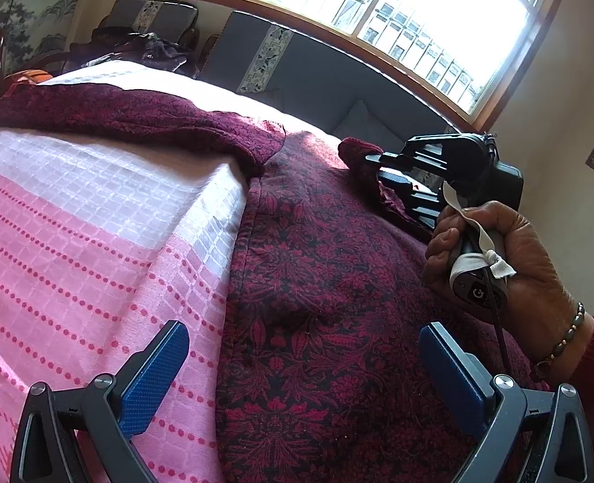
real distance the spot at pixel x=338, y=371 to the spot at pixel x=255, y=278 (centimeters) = 7
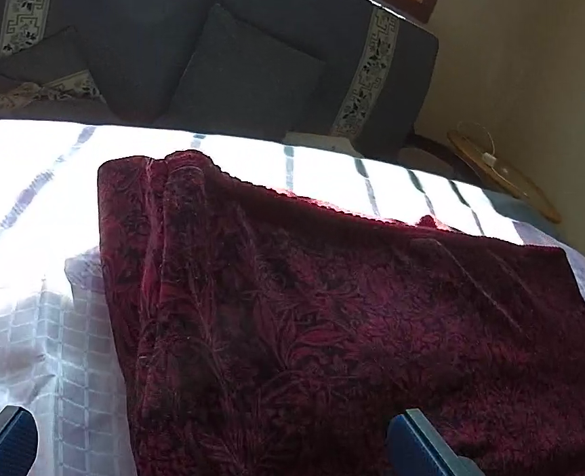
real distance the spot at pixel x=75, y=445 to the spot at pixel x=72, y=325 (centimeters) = 6
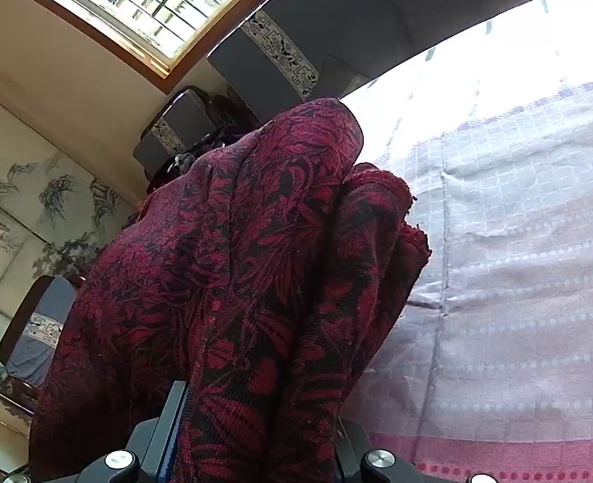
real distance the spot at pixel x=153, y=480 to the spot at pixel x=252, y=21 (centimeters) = 143
